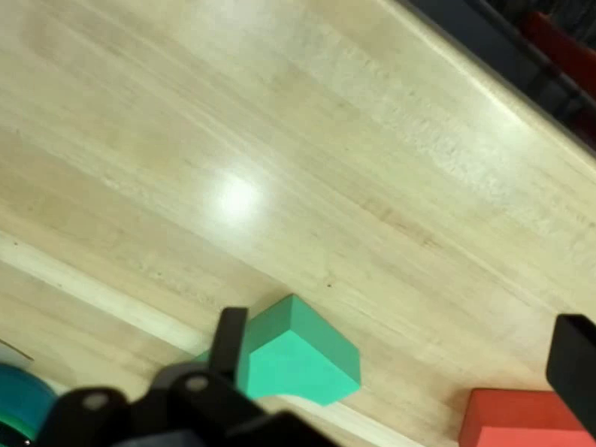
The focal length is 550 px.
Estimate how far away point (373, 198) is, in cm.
33.4
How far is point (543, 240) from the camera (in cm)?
34.4
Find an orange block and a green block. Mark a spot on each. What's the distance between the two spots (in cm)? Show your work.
Orange block: pixel (521, 436), depth ~ 40.2 cm
Green block: pixel (303, 369), depth ~ 37.5 cm
Gap across the image ~ 16.9 cm
Depth gap = 40.2 - 37.5 = 2.7 cm
Distance = sqrt(gap across the image**2 + depth gap**2) = sqrt(16.9**2 + 2.7**2) = 17.1 cm
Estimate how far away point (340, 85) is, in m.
0.294
